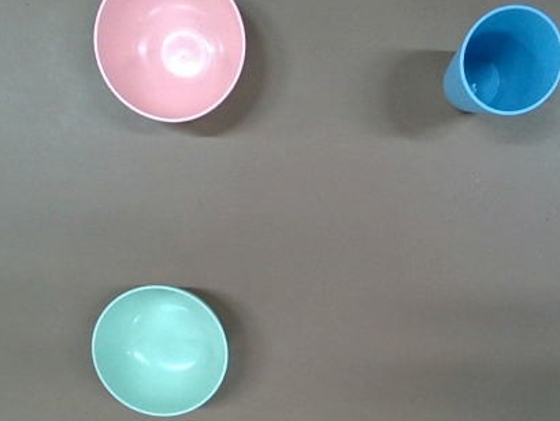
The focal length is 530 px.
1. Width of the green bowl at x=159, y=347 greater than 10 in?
no
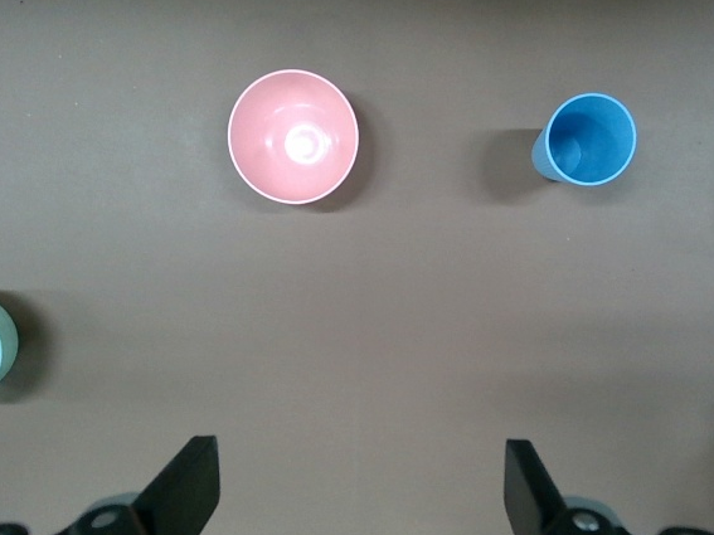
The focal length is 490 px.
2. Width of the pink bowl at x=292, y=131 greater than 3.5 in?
yes
